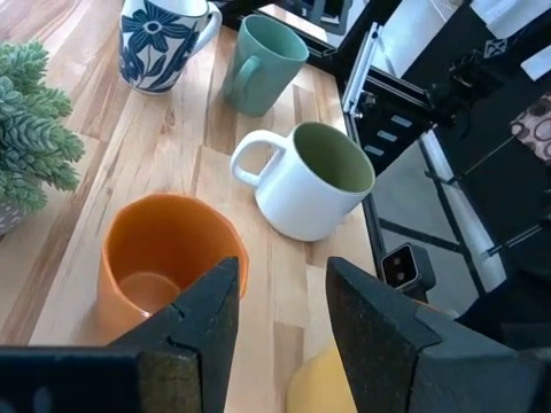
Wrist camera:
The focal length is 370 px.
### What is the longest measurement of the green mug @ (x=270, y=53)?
4.8 in

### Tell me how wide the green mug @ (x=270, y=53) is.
3.0 in

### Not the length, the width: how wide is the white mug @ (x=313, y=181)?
4.7 in

